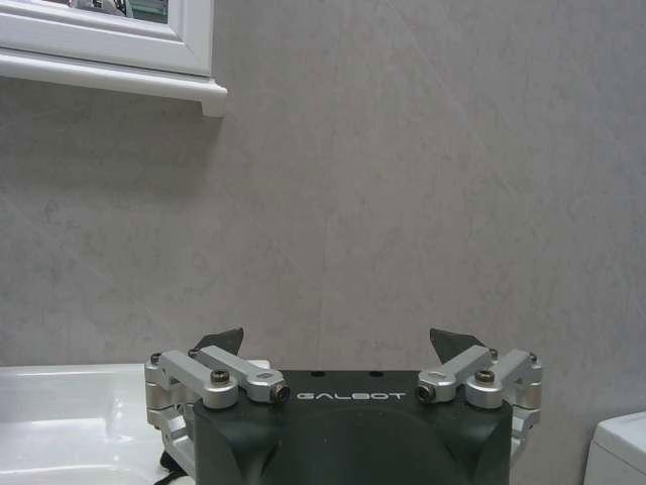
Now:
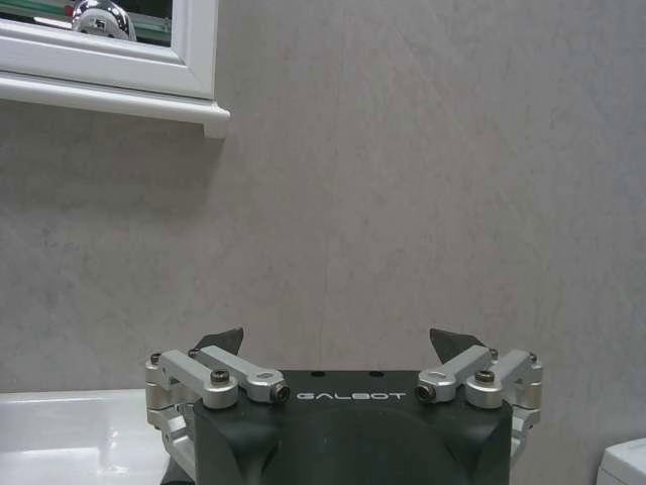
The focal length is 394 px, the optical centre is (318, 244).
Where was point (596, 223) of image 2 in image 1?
[593, 202]
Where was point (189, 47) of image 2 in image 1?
[185, 24]
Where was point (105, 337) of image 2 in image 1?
[108, 313]
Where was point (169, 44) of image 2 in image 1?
[165, 21]
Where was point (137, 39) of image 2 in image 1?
[134, 17]
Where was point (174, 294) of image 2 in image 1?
[174, 271]
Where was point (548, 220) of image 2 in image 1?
[545, 199]
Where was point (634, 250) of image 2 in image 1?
[631, 229]
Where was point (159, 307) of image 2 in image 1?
[161, 284]
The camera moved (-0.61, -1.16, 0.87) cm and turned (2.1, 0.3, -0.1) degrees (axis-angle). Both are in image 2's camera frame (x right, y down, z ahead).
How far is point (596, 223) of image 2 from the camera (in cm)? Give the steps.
Same point in image 1: (593, 202)
Lens distortion: small
Corrected for the turn = (593, 202) rotated by (-2.1, -0.3, 0.1) degrees = (589, 217)
Parallax in x = 589 − 596 = -7 px, too small to triangulate
Estimated depth ≈ 71.6 cm
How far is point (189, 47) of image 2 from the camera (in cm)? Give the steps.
Same point in image 1: (185, 24)
Lens distortion: small
Corrected for the turn = (185, 24) rotated by (-2.1, -0.3, 0.1) degrees = (186, 42)
Parallax in y = 42 − 47 = -5 px, too small to triangulate
Estimated depth ≈ 42.1 cm
